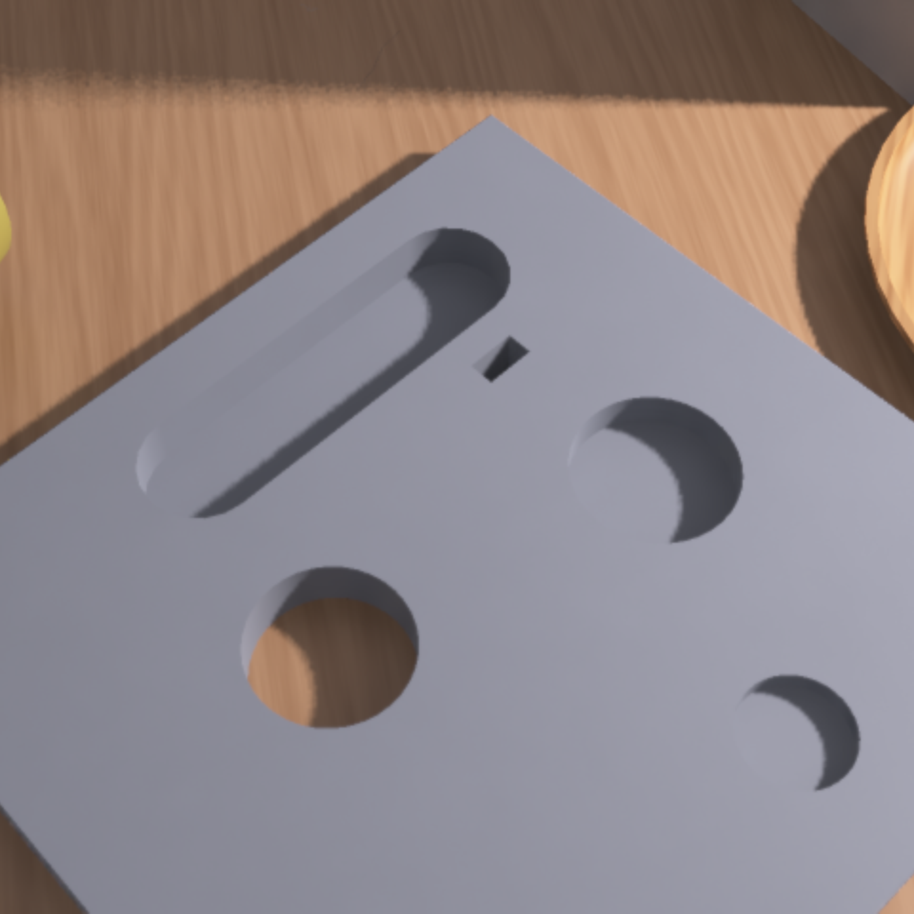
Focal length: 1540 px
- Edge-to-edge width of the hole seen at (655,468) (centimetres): 4
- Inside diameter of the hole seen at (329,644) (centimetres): 4
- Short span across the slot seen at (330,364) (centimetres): 3
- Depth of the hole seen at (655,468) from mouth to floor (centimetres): 1
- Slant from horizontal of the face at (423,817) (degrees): 0
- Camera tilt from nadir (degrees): 32
